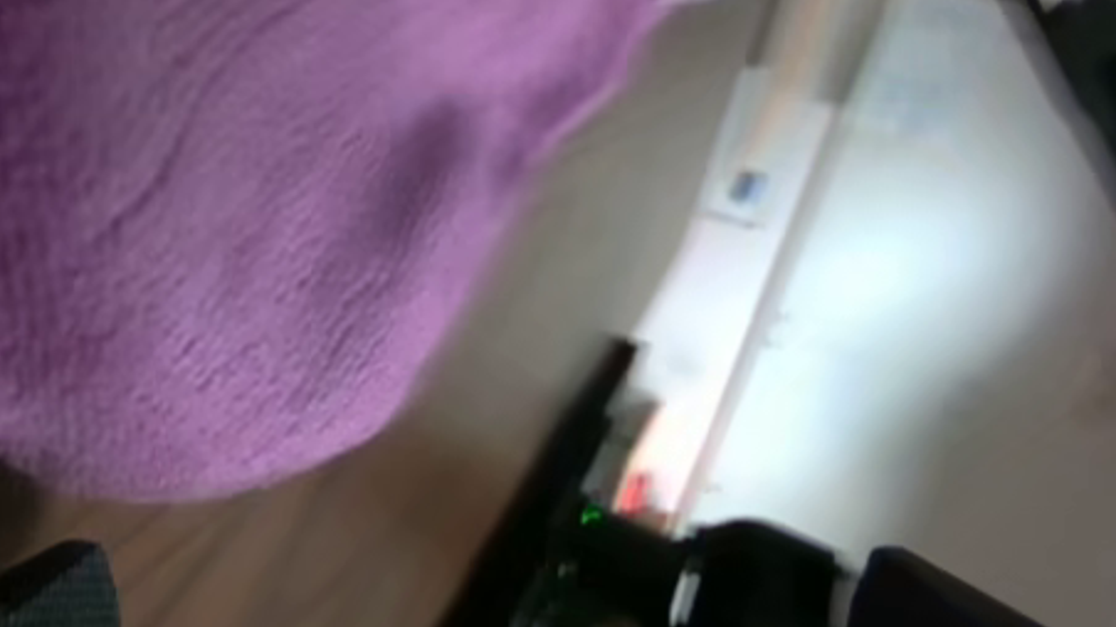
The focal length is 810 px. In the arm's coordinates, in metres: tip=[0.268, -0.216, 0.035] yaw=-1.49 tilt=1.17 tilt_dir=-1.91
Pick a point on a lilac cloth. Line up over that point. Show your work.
Lilac cloth: pixel (181, 90)
Spot straight below the gripper: (116, 421)
Error right in the picture ≈ 0.011 m
Error up in the picture ≈ 0.051 m
Picture right, in the arm's axes = (cos(yaw), sin(yaw)) = (cos(-1.49), sin(-1.49)) = (0.081, -0.997)
Picture up, in the arm's axes = (-sin(yaw), cos(yaw)) = (0.997, 0.081)
Move = error right × picture right + error up × picture up = 0.011 × (0.081, -0.997) + 0.051 × (0.997, 0.081) = (0.052, -0.007) m
New position = tip + move = (0.268, -0.216) + (0.052, -0.007) = (0.320, -0.223) m
Length of the move = √(0.052² + (-0.007)²) = 0.052 m
Already lined up (within 0.02 m)? 0.052 ≥ 0.02, so no
